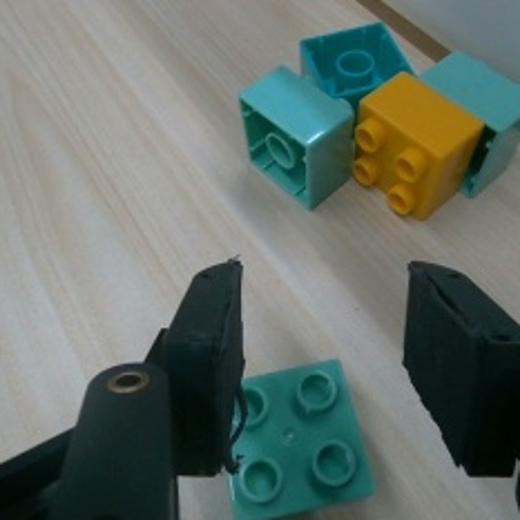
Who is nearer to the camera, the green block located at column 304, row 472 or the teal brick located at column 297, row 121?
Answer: The green block
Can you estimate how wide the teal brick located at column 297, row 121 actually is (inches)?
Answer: 1.7 inches
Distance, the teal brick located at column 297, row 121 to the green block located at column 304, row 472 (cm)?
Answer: 9.4 centimeters
